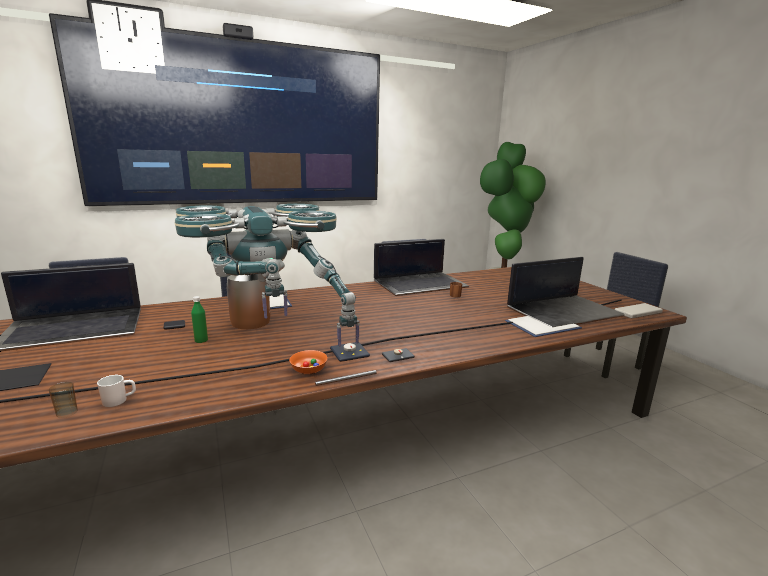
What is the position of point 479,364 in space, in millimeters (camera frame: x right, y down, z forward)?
(473, 379, 2110)

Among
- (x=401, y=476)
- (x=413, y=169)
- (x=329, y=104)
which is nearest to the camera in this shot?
(x=401, y=476)

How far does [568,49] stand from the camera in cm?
472.2

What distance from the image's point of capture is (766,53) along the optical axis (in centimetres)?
314.8

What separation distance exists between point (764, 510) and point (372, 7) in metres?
4.68

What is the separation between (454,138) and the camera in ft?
18.49

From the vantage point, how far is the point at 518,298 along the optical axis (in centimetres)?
280.2

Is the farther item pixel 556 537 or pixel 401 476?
pixel 401 476

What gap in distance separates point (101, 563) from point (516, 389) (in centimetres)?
268.3

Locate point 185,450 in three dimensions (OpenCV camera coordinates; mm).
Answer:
(-1173, 960, 2517)

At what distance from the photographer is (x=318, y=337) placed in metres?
2.29

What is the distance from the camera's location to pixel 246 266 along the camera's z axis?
1.87 m

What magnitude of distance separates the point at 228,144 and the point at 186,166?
481 millimetres

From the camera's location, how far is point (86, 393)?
172.1cm

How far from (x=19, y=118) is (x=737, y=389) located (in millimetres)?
6496

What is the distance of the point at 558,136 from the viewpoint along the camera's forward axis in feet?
16.31

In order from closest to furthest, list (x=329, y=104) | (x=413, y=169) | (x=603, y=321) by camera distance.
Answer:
(x=603, y=321) < (x=329, y=104) < (x=413, y=169)

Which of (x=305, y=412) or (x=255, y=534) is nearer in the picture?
(x=255, y=534)

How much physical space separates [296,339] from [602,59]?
14.116ft

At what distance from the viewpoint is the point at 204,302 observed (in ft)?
9.07

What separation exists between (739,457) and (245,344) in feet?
9.79

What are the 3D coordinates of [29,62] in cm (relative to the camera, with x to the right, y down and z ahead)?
(-311.3, -198.0, 374.1)
